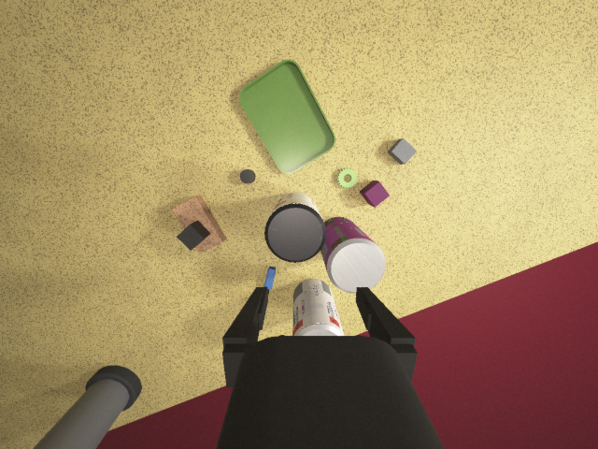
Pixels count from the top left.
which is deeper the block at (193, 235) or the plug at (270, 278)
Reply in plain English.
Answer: Of the block at (193, 235) and the plug at (270, 278), the one sitting further away is the plug.
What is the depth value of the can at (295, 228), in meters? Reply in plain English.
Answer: Looking through the camera, the can at (295, 228) is about 0.236 meters away.
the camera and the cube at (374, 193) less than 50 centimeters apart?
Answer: yes
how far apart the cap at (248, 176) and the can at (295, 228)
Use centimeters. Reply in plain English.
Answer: The 3D distance between the cap at (248, 176) and the can at (295, 228) comes to 13.8 centimeters.
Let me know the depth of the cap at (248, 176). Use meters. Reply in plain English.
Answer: The cap at (248, 176) is at a depth of 0.328 meters.
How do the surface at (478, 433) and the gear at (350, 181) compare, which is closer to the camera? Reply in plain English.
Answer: The nearer to the camera, of the surface at (478, 433) and the gear at (350, 181), is the gear at (350, 181).
